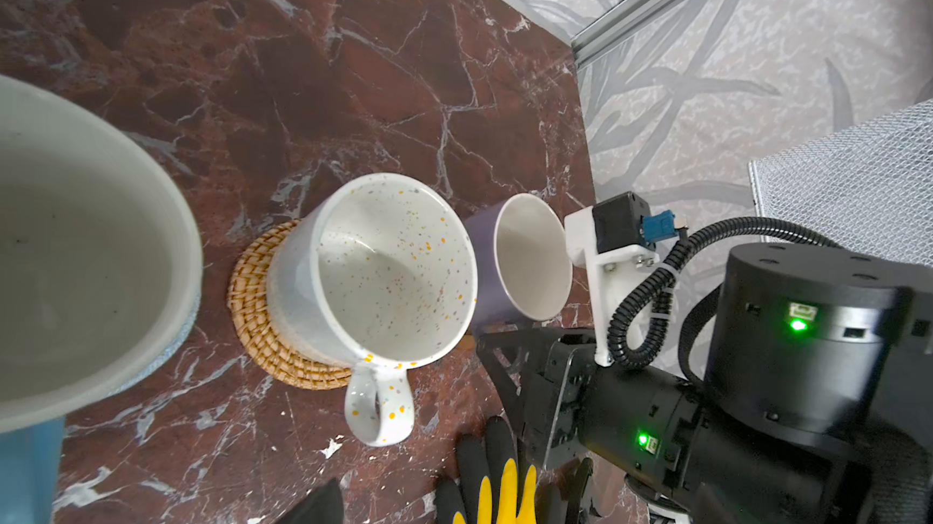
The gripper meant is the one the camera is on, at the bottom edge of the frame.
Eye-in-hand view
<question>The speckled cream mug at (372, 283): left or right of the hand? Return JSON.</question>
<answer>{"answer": "left"}</answer>
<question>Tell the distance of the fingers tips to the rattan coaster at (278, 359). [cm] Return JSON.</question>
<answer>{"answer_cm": 19.0}</answer>
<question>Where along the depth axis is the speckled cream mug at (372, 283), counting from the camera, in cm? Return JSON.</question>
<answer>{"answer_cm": 25.6}</answer>
